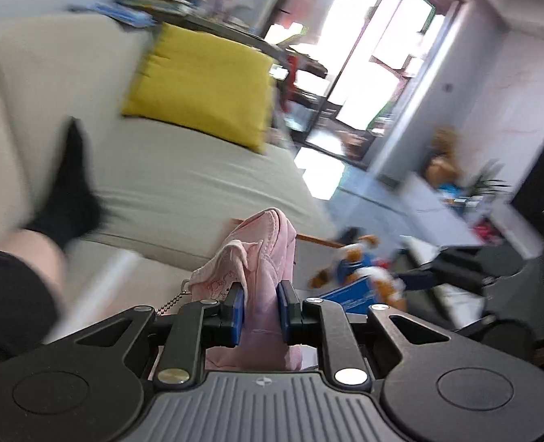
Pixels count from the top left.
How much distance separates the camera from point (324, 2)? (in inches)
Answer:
About 84.3 in
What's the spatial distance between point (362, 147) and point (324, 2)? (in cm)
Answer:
About 147.7 cm
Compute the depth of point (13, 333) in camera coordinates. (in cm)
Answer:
About 16.4 cm
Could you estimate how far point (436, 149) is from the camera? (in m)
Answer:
About 2.410 m
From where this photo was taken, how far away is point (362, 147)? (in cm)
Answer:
About 294.4 cm
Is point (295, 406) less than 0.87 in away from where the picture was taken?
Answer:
No
